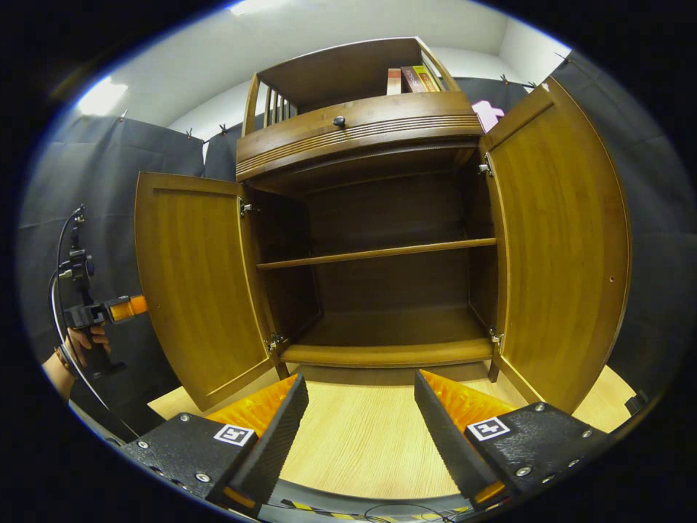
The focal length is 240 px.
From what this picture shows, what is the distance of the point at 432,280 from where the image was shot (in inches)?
32.58

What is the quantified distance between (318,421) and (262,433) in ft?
1.51

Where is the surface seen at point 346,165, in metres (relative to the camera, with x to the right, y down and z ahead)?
(-0.005, -0.261, 0.511)

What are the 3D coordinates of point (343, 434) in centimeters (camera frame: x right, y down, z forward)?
(-1.3, 40.4, 35.4)

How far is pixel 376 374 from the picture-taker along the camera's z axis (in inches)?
23.31

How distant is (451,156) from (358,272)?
0.59 m

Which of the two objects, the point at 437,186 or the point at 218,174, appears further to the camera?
the point at 218,174

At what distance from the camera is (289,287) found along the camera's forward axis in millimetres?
724

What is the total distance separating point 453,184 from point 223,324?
85.6 centimetres

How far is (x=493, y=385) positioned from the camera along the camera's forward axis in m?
0.41

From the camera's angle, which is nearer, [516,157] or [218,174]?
[516,157]

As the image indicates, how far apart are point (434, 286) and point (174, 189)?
865mm

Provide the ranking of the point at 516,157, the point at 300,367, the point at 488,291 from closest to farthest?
the point at 516,157 → the point at 488,291 → the point at 300,367

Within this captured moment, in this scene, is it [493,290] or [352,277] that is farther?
[352,277]

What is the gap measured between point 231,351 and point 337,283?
0.56m

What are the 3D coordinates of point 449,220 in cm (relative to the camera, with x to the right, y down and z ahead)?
(36.1, -16.8, 76.1)

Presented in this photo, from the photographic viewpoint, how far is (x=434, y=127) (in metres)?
0.37

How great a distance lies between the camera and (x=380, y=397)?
47.9 centimetres

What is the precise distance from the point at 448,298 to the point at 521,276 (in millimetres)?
537

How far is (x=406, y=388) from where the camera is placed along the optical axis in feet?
1.64

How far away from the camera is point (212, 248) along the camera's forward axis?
0.43 m

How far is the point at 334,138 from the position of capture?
0.43 metres

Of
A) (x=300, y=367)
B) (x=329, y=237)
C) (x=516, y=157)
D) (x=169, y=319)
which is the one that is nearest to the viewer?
(x=516, y=157)
